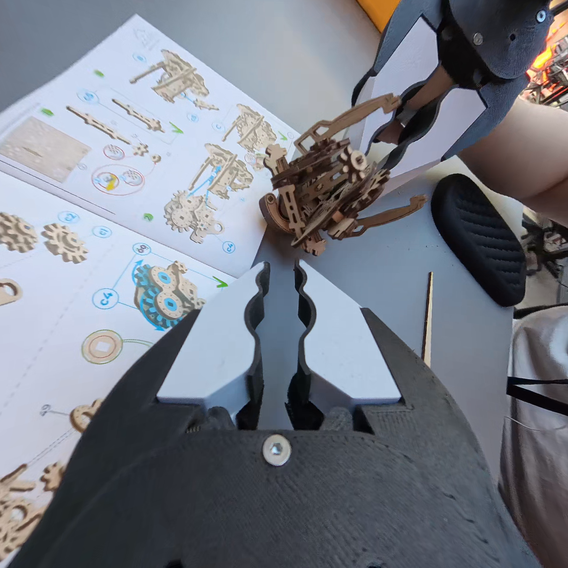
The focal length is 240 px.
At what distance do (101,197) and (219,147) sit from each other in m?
0.086

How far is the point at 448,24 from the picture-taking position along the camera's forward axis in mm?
136

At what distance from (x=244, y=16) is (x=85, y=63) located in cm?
16.7

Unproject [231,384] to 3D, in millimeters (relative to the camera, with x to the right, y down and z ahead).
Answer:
(-15, 28, 67)

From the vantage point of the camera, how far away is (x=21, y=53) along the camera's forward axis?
130mm

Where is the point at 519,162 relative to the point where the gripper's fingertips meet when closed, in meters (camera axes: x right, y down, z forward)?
(0.278, -0.128, 0.127)

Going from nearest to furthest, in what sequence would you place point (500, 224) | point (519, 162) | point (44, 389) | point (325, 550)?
point (325, 550) → point (44, 389) → point (519, 162) → point (500, 224)

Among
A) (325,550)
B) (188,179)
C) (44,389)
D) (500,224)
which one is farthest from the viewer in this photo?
(500,224)

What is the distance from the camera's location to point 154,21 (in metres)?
0.176

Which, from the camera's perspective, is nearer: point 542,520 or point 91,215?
point 91,215

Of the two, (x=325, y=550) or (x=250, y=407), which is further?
(x=250, y=407)

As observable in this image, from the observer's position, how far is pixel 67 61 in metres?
0.140

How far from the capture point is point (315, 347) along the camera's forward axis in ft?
0.257

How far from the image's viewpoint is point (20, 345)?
98 millimetres

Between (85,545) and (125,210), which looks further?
(125,210)

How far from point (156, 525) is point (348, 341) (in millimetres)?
62

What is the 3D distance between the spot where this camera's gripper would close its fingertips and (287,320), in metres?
0.041

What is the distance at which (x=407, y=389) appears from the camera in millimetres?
65

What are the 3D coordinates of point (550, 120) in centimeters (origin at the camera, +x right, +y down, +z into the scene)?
(28.7, -17.6, 25.6)

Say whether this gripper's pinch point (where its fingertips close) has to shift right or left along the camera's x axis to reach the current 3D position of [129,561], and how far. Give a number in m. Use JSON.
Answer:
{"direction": "left", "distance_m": 0.024}

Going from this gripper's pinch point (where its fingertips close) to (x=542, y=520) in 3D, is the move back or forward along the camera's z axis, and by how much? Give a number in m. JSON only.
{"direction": "forward", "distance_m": 0.079}

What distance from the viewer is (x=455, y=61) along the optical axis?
14.8 cm

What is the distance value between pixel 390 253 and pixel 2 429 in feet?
0.887

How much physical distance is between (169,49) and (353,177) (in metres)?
0.179

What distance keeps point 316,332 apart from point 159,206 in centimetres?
12.0

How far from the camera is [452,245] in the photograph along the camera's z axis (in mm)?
286

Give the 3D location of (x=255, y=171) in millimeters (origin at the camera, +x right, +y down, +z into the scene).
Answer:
(-22, -86, 182)
